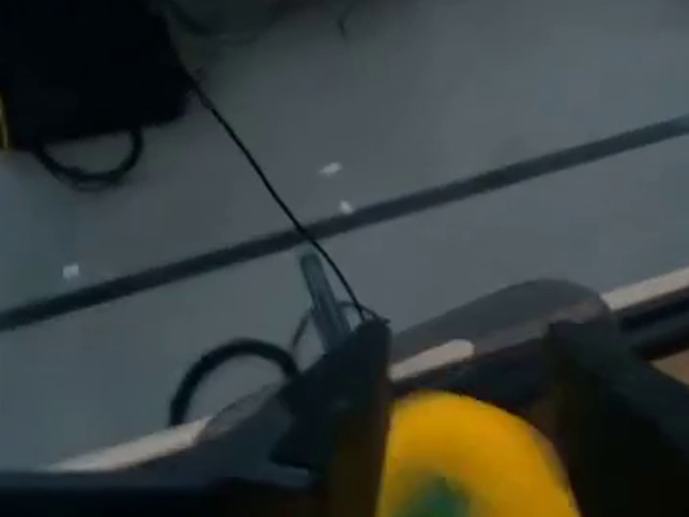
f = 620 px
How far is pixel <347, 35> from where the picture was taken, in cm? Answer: 221
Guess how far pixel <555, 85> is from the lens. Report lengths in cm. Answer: 179
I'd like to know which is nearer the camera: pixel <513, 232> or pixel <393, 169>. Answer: pixel <513, 232>
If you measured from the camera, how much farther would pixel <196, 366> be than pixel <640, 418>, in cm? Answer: 130
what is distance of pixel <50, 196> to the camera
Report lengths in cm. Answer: 188
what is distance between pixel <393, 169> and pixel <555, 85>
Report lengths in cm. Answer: 59
